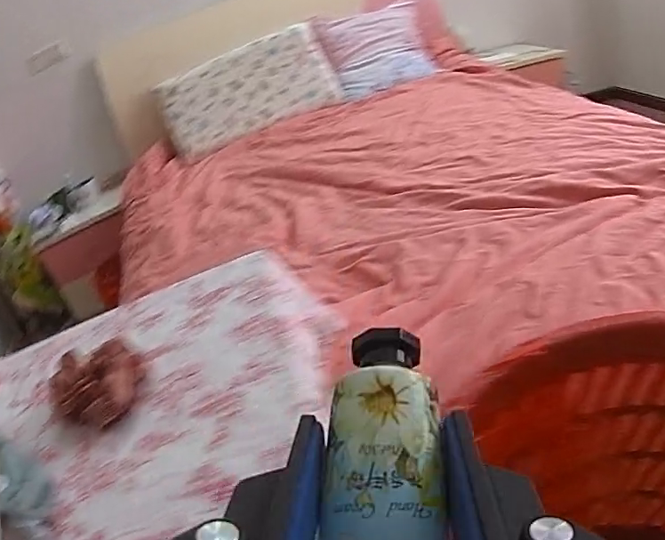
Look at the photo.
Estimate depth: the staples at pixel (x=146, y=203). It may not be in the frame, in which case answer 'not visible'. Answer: not visible
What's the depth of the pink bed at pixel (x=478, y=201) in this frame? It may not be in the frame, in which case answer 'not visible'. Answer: 111 cm
